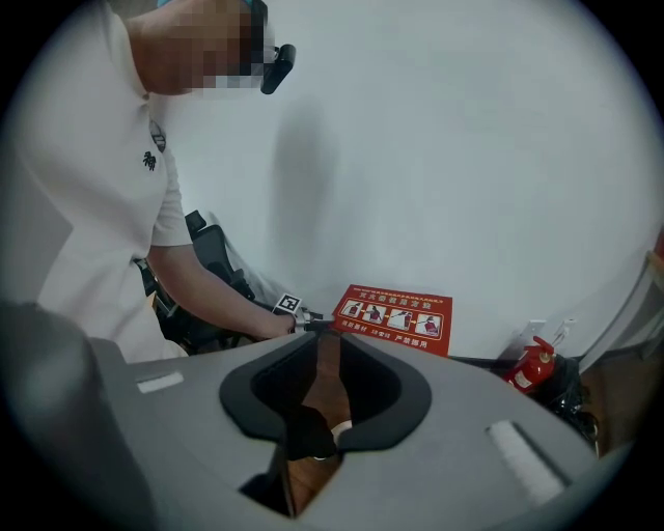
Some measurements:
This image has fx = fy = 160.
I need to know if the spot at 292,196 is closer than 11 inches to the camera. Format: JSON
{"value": false}
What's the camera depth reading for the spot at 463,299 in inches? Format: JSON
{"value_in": 16.9}
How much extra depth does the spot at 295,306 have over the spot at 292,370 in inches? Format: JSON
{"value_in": 14.8}
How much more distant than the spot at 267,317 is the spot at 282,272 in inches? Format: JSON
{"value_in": 17.0}
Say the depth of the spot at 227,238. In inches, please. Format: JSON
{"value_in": 37.6}
